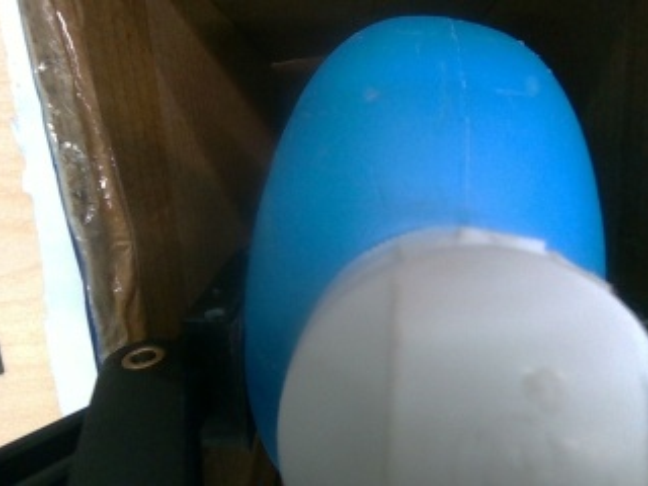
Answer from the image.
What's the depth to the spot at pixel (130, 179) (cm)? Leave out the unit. 6.8
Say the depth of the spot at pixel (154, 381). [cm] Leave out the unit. 6.4
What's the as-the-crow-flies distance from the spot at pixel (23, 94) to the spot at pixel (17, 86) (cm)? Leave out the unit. 0.5
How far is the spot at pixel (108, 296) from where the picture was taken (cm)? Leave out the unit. 6.4
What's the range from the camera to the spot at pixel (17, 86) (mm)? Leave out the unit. 236
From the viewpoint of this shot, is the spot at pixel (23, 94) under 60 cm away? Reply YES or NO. YES.
